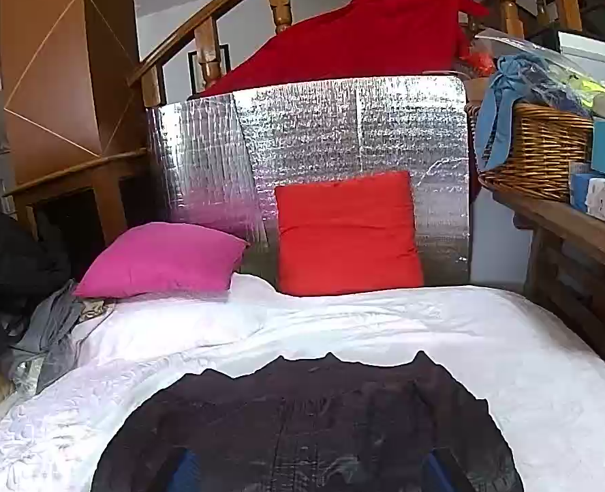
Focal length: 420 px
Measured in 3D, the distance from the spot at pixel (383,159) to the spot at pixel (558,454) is 102.2 cm.
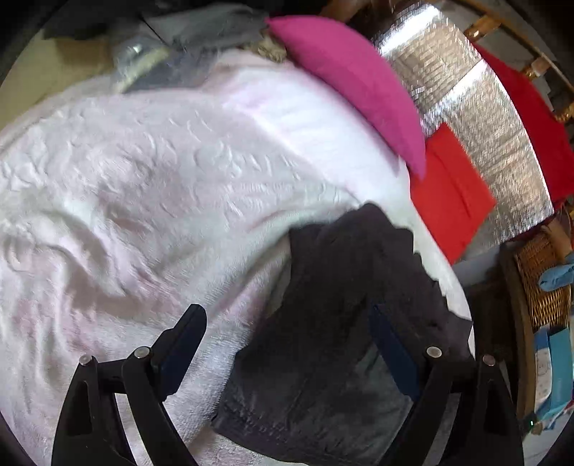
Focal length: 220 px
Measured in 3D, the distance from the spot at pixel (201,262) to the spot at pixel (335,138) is 29.6 cm.
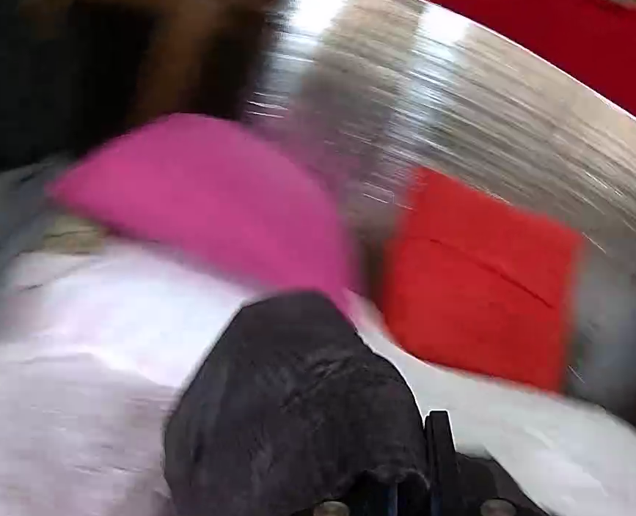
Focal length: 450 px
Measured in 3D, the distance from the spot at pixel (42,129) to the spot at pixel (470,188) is 82.4 cm.
